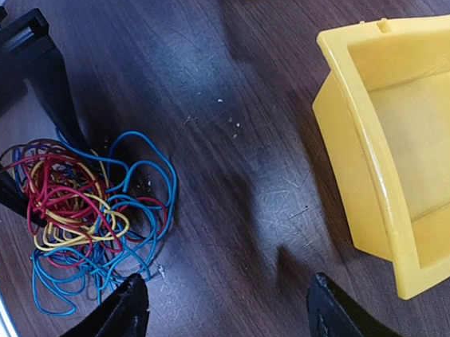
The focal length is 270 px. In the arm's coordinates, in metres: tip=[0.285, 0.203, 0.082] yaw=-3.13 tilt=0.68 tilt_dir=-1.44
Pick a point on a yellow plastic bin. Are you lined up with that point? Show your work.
Yellow plastic bin: at (393, 104)
Going straight down, the gripper lands at: (238, 261)
Gap right in the image: about 0.117 m
Gap up in the image: about 0.101 m
Image right, in the arm's axes = (cos(yaw), sin(yaw)) = (cos(-3.13), sin(-3.13)) = (-1.000, -0.012)
Image up, in the arm's axes = (-sin(yaw), cos(yaw)) = (0.012, -1.000)
Move = gap right * image right + gap up * image up = 0.117 * (-1.000, -0.012) + 0.101 * (0.012, -1.000) = (-0.116, -0.102) m
Target = tip + move = (0.285, 0.203) + (-0.116, -0.102) = (0.169, 0.101) m
Distance to move = sqrt((-0.116)^2 + (-0.102)^2) = 0.154 m
Lined up (within 0.02 m)? 0.154 >= 0.02, so no
